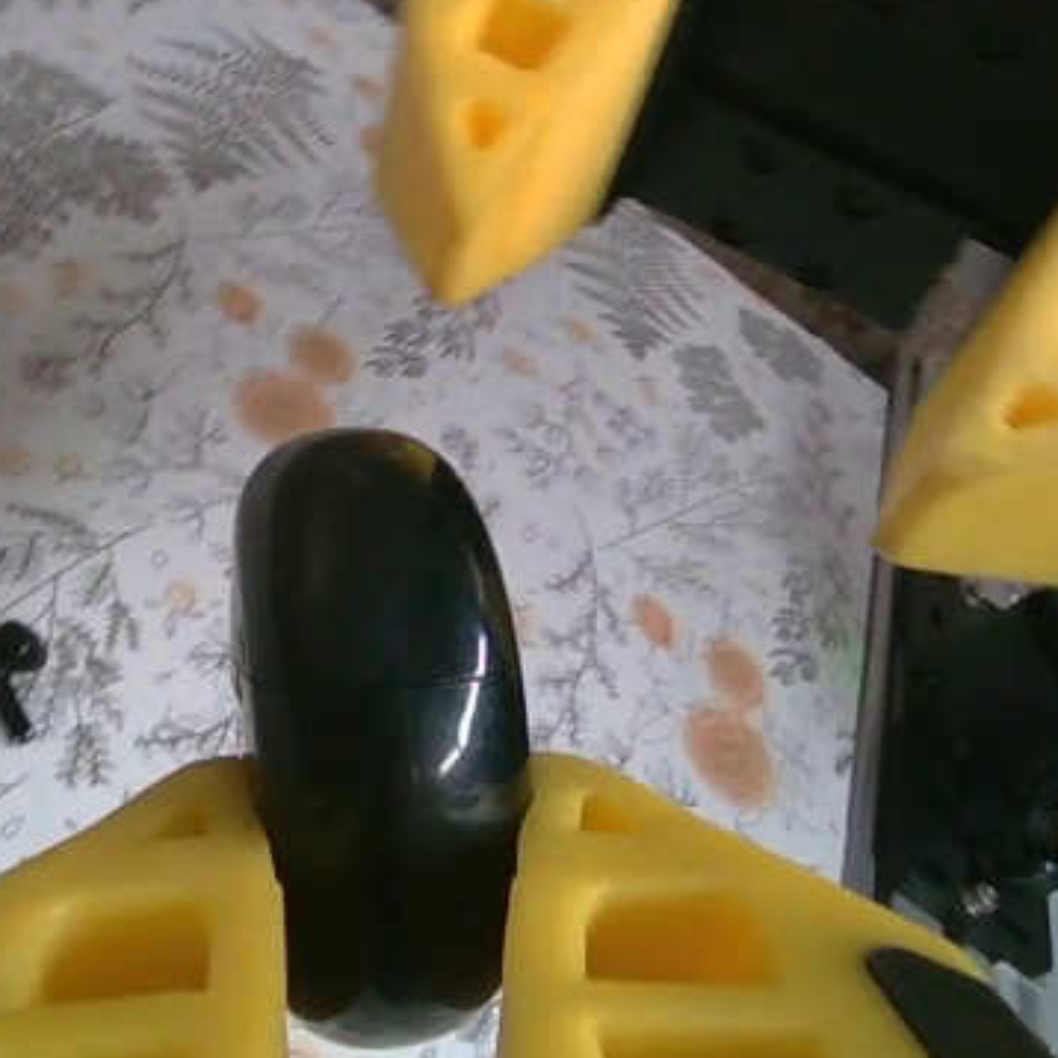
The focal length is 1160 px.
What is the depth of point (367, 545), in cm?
8.2
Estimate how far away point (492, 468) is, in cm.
45.8
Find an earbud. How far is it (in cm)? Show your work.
Location: (16, 654)
Endpoints: (1, 722), (19, 623)
Apparent size = sqrt((19 - 1)^2 + (722 - 623)^2) = 101 px
Physical size: about 2.5 cm
Depth = focal length * physical size / apparent size = 1160 * 2.5 / 101 = 28.7 cm
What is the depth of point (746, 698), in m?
0.438
